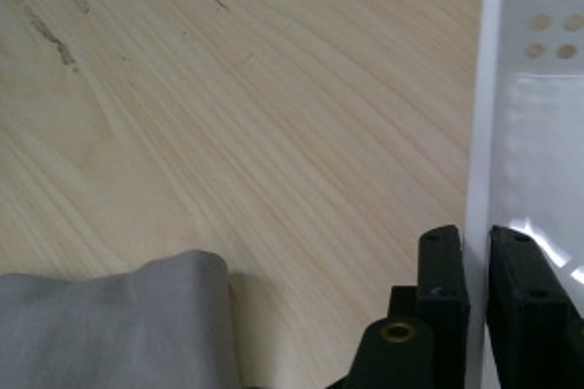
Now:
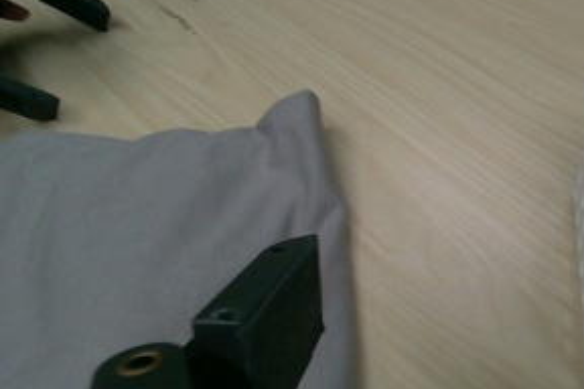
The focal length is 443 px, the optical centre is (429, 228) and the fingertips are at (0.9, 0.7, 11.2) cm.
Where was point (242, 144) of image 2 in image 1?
[102, 318]
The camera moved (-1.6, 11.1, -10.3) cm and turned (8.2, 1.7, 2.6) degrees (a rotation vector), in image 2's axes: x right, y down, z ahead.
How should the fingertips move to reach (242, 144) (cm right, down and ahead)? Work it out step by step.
In image 1: (102, 318)
Lens distortion: small
With the camera's turn undone = (102, 318) rotated by (-8.2, -1.7, -2.6) degrees = (72, 406)
Disparity in y = 406 - 144 = 262 px
Pixels from centre = 406 - 228 = 178 px
Depth = (focal length * move down - pixels from centre * move ahead) / disparity = (443 * 11.1 - 178 * (-10.3)) / 262 = (4917.3 - (-1833.4)) / 262 = 6750.7 / 262 = 25.8 cm
Right of the camera = (x - centre x) * depth / focal length = (242 - 429) * 25.8 / 443 = -10.9 cm
Down from the camera = (y - centre y) * depth / focal length = (144 - 228) * 25.8 / 443 = -4.9 cm
Offset = (right, down, depth) - fingertips = (-10.9, -4.9, 25.8) - (0.9, 0.7, 11.2) = (-11.8, -5.6, 14.6) cm
Would closing now pinch that exact spot? no
